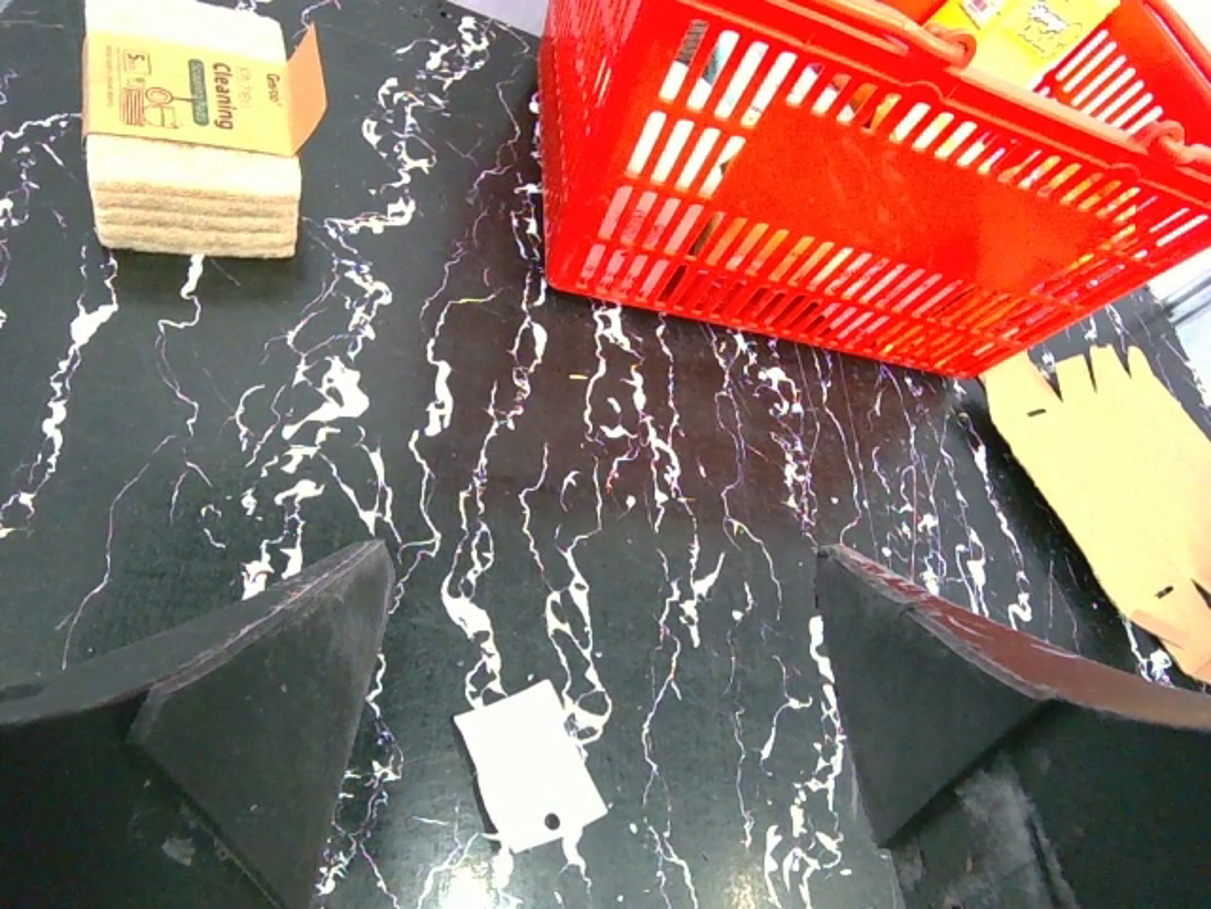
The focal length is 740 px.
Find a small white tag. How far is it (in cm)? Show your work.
Location: (540, 796)
Edges: (500, 702), (558, 837)
Apparent span = √((558 - 500)² + (837 - 702)²) = 147 px
Physical span ≈ 6.5 cm
Depth = focal length · physical span / apparent span = 740 · 6.5 / 147 = 32.7 cm
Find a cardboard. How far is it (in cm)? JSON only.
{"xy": [148, 86], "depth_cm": 38.7}
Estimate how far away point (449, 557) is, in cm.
38.0
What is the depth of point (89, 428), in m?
0.34
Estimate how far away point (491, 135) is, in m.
0.55
